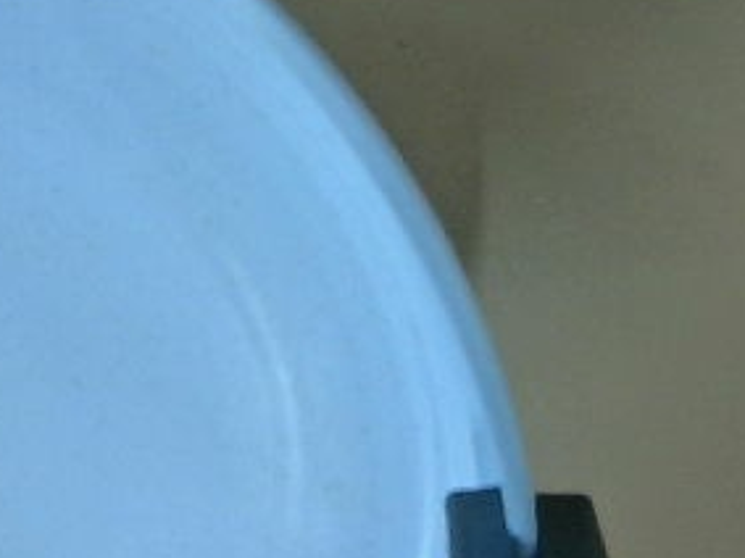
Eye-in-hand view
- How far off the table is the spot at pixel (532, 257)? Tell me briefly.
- Its height is 0.0 inches.
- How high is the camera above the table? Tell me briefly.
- The camera is at 9.9 inches.
